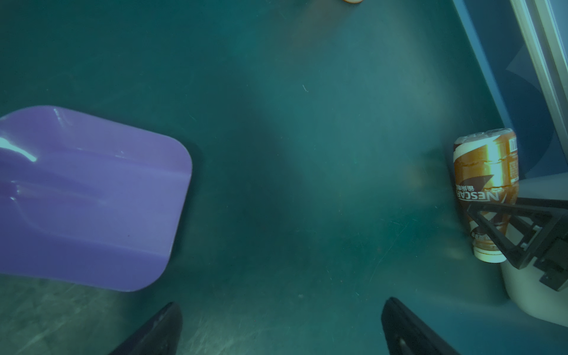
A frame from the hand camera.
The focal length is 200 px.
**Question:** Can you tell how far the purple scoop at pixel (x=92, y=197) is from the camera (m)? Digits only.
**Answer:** 0.102

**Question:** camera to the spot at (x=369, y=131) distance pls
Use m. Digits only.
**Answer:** 0.207

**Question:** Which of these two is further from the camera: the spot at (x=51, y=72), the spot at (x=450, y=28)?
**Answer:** spot at (x=450, y=28)

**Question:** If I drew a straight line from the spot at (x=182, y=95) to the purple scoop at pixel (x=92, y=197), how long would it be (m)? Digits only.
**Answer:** 0.074

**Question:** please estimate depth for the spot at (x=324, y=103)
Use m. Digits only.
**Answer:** 0.183

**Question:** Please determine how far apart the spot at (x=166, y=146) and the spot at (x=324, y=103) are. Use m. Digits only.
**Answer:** 0.139

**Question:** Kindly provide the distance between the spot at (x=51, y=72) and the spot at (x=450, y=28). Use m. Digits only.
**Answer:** 0.498

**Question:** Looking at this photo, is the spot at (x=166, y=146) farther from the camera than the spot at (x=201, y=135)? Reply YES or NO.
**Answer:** NO.

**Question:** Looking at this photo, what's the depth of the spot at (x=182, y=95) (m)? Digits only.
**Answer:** 0.128

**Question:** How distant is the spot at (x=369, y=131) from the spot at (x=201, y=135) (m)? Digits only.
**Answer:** 0.167

